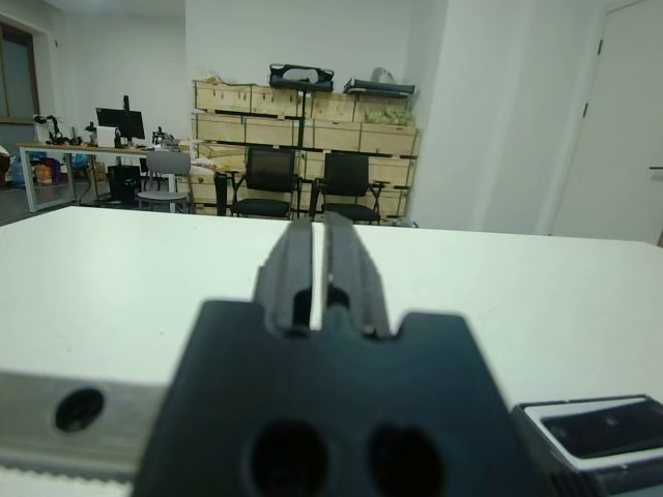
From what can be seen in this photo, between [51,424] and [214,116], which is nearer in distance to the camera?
[51,424]

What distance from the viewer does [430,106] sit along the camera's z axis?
8.069 feet

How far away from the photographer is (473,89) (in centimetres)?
235.1

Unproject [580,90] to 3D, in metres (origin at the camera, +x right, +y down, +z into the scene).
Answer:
(1.959, -1.172, 2.190)

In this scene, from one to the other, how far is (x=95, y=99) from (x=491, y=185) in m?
5.046

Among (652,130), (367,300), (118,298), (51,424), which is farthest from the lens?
(652,130)

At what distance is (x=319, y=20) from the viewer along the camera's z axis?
2.803 m

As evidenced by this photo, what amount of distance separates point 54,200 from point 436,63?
4137 millimetres

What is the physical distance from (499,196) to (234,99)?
2.494 metres

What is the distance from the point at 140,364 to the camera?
22.8 centimetres

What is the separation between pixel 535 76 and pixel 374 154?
50.70 inches

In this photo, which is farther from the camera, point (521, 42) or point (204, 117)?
point (204, 117)

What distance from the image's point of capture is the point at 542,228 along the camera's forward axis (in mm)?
2478

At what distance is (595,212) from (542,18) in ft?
4.733

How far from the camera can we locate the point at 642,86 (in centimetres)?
173.7

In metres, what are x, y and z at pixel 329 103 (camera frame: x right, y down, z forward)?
(0.153, -1.368, 2.838)

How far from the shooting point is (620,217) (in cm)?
188.0

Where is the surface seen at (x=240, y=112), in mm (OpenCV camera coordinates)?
(-685, -1301, 2881)

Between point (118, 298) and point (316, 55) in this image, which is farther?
point (316, 55)

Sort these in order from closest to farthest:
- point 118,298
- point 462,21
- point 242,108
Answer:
point 118,298
point 462,21
point 242,108

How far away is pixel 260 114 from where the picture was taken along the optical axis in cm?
287.1

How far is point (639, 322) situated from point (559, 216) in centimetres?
259.5

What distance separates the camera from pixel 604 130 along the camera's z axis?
2.014 m
